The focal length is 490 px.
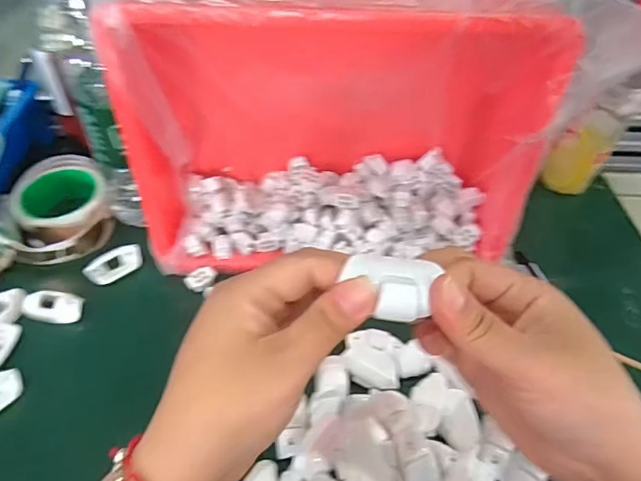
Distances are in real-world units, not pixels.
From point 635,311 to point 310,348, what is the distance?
1.388 ft

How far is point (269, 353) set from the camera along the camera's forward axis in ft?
0.672

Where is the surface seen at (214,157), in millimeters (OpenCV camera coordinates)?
(-110, -86, 508)

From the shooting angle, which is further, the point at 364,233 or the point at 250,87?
the point at 364,233

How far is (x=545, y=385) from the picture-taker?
0.201 metres

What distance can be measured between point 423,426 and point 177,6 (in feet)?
1.148

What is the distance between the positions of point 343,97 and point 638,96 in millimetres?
316

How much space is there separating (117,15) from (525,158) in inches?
12.96

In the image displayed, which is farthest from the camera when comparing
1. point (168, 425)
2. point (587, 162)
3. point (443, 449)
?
point (587, 162)

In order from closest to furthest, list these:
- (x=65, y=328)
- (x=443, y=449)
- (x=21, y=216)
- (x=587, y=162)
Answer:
(x=443, y=449), (x=65, y=328), (x=21, y=216), (x=587, y=162)

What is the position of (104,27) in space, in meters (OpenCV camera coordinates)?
(-0.150, -0.148, 0.340)

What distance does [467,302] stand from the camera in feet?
0.704

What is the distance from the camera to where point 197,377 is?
0.658 feet

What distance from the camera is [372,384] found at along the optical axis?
1.361 ft

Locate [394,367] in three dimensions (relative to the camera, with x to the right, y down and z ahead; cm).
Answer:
(6.4, 10.9, 42.5)

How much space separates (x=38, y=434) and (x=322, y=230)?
319 millimetres

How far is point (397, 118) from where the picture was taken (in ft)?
1.519

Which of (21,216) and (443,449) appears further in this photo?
(21,216)

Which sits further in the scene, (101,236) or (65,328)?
(101,236)

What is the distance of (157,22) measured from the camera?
33.9 cm

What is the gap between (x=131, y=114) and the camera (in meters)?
0.390

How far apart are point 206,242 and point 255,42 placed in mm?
219

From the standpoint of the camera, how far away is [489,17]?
0.329 meters
